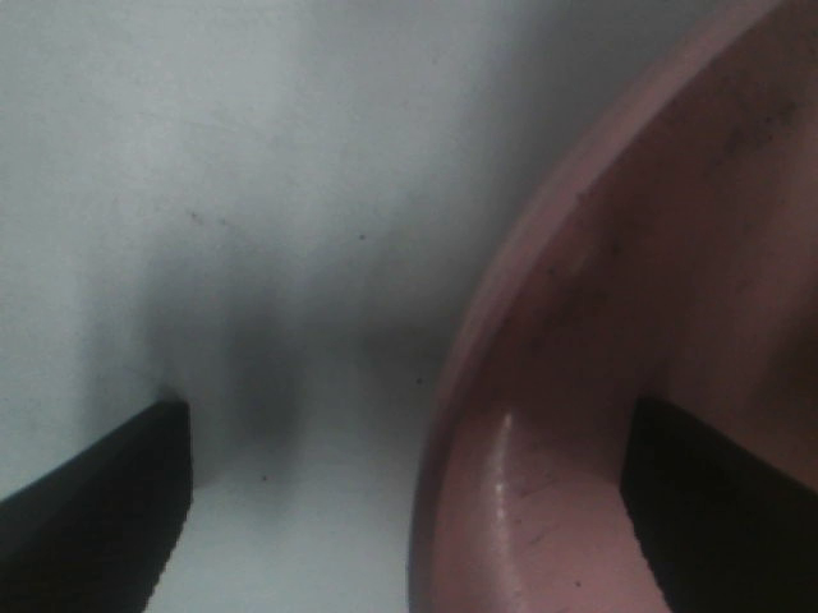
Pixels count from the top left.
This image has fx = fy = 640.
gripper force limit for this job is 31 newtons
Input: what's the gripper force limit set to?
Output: it's set to 31 newtons.
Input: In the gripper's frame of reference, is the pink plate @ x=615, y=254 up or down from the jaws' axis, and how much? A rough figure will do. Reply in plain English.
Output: In the wrist camera image, the vertical offset of the pink plate @ x=615, y=254 from the gripper's pointing line is 0.04m up.
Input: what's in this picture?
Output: a close-up of part of a round pinkish dish with a raised rim on a pale grey surface, with two dark gripper fingers at the bottom.
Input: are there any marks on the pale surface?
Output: yes, it has a few small dark specks scattered on it.
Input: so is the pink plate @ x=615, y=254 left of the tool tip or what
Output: Nope.
